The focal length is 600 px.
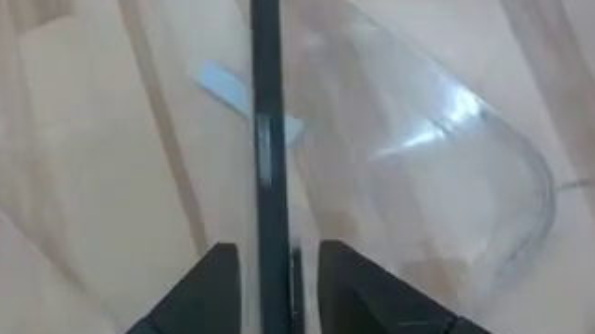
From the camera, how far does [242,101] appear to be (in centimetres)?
22.2

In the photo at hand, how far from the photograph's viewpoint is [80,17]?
0.23m

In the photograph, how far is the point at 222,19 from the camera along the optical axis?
0.745 feet

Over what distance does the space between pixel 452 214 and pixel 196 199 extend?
0.295ft

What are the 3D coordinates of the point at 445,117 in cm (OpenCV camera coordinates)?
(5.1, -1.7, 22.0)

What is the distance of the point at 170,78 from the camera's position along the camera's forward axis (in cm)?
22.5

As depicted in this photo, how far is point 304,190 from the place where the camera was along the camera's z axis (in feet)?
0.72

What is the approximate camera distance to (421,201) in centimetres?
21.7

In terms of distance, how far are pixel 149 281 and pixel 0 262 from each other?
0.06 metres

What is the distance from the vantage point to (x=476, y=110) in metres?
0.22

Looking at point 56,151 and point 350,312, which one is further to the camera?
point 56,151

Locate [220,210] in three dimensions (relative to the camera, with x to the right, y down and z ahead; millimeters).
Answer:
(-28, 16, 218)

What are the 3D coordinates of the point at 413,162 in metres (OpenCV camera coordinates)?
(0.040, -0.002, 0.219)

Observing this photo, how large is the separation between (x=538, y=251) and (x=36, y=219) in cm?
17.9

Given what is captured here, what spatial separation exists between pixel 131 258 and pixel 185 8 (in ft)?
0.32

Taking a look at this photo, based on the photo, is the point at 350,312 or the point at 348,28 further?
the point at 348,28

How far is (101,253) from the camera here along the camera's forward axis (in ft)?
0.71

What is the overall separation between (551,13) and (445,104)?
5.0 cm

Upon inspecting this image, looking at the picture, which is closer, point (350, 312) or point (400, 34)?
point (350, 312)

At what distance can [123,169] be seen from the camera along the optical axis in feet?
0.72

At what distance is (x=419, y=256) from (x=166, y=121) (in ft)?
0.34
